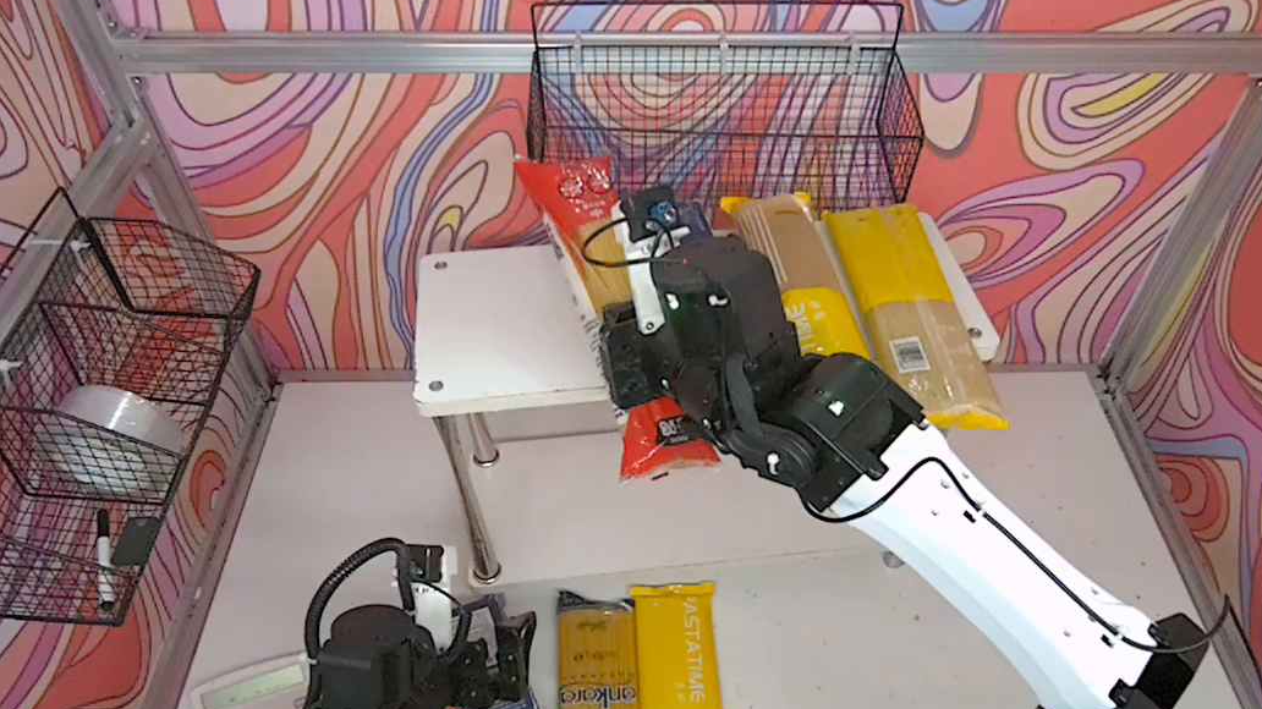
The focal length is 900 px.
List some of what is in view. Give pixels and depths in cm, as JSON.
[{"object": "silver tape roll", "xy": [154, 421], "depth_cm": 74.7}]
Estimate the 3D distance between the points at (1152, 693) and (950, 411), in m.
0.25
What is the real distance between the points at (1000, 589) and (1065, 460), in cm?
76.0
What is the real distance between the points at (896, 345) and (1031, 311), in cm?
59.1
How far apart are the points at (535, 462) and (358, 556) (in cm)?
46.6
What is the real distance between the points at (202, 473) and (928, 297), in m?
0.89
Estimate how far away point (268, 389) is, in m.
1.25
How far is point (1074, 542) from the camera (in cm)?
106.9
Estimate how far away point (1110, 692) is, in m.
0.47
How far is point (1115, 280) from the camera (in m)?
1.19
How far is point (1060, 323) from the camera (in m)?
1.24
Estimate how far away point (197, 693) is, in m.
0.89
